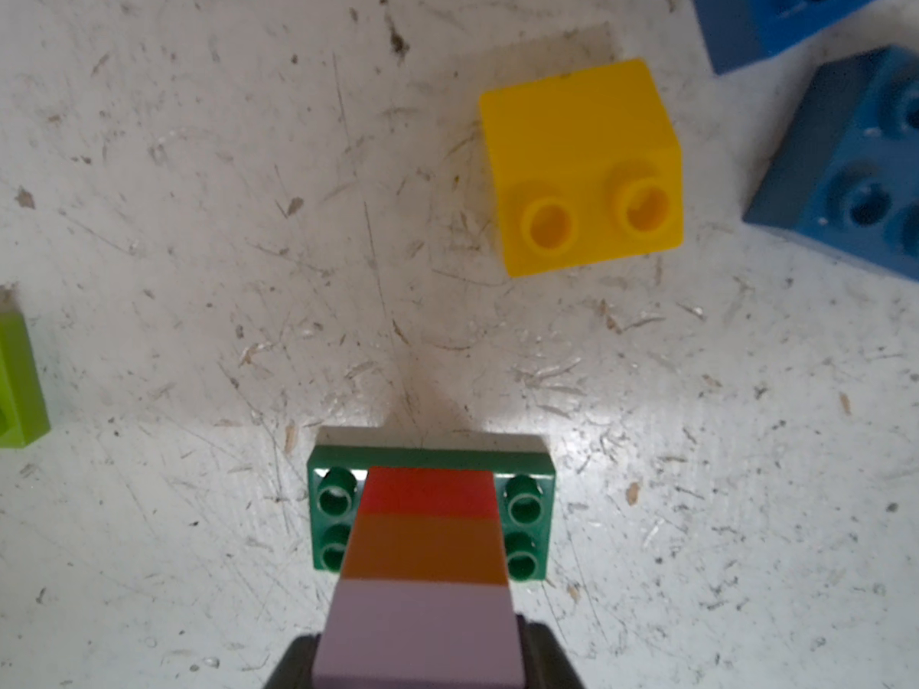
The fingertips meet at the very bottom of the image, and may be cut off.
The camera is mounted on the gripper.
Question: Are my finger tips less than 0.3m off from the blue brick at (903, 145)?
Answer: yes

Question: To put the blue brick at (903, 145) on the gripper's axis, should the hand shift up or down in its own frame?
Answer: up

